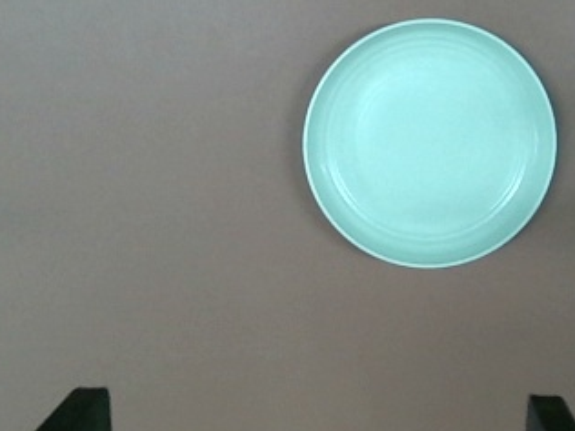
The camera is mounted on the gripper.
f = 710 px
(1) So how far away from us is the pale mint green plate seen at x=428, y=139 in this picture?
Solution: Depth: 57.7 centimetres.
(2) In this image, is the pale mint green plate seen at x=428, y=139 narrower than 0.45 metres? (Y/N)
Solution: Y
